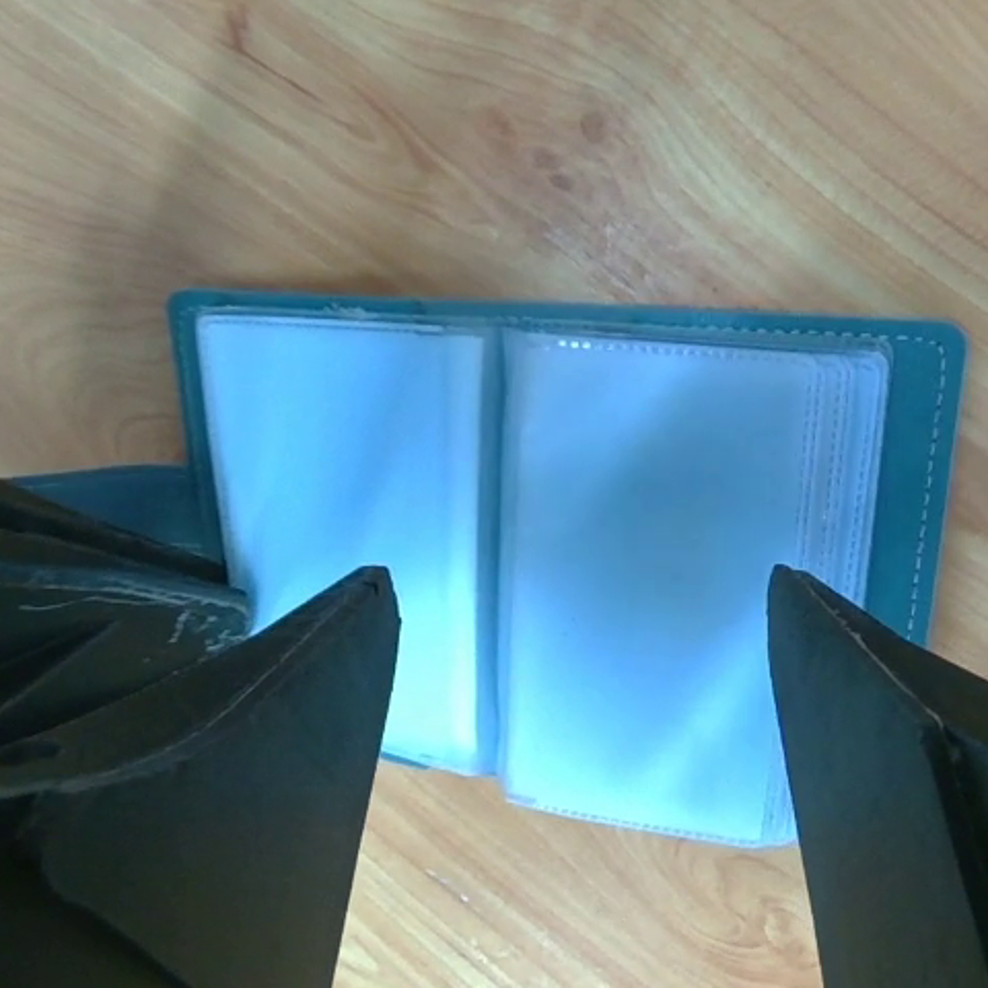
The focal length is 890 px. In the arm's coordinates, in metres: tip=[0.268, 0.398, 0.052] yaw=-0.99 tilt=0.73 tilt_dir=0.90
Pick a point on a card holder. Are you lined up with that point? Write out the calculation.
Card holder: at (579, 462)
Spot straight below the gripper: (583, 560)
Gap right in the picture ≈ 0.000 m
Gap up in the picture ≈ 0.019 m
Picture right, in the arm's axes = (cos(yaw), sin(yaw)) = (cos(-0.99), sin(-0.99)) = (0.549, -0.836)
Picture up, in the arm's axes = (-sin(yaw), cos(yaw)) = (0.836, 0.549)
Move = gap right * picture right + gap up * picture up = 0.000 * (0.549, -0.836) + 0.019 * (0.836, 0.549) = (0.016, 0.010) m
New position = tip + move = (0.268, 0.398) + (0.016, 0.010) = (0.284, 0.408) m
Length of the move = sqrt(0.016^2 + 0.010^2) = 0.019 m
Lined up (within 0.02 m)? 0.019 < 0.02, so yes
